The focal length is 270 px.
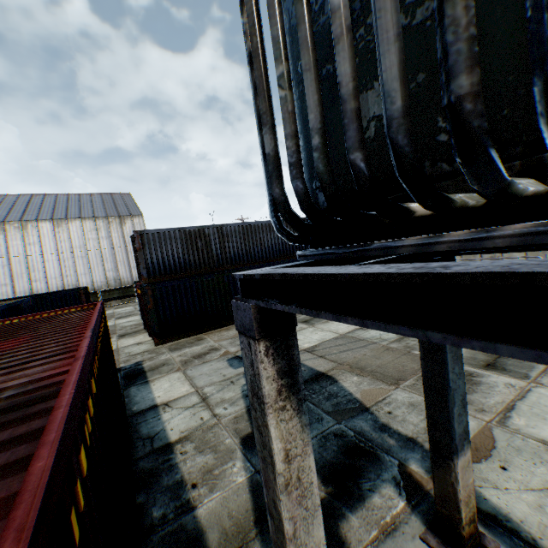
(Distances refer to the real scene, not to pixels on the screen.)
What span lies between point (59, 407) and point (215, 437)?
16.4ft

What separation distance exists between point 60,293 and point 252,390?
84.4ft

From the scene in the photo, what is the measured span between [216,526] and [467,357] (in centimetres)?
755

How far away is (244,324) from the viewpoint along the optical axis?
185 centimetres

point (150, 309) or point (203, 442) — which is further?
point (150, 309)

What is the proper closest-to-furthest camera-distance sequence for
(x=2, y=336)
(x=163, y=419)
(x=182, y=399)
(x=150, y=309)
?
(x=2, y=336) < (x=163, y=419) < (x=182, y=399) < (x=150, y=309)

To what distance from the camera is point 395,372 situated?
24.9 feet

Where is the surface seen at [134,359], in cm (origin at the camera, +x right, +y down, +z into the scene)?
(-610, 371, 1195)

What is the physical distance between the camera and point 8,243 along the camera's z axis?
30.8 m

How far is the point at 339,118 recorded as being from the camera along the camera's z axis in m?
1.84

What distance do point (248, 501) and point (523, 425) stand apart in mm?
5038

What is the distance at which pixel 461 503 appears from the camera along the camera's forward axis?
120 inches

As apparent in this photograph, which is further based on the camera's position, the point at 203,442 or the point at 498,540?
the point at 203,442

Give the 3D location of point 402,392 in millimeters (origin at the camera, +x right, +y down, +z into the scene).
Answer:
(3066, 2840, 6562)

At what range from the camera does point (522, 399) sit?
5.70 m

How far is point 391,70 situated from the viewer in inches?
36.7

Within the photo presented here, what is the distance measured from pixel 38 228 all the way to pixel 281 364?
137 feet

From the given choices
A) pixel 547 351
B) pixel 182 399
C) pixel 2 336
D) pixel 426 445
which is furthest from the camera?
pixel 182 399

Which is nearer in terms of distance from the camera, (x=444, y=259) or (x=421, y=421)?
(x=444, y=259)

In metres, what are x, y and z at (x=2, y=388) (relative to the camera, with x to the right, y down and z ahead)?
(-2.46, 1.04, 2.48)

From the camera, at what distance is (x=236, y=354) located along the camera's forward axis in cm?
1076

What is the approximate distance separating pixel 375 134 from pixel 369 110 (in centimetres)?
15

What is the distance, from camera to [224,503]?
4273 mm
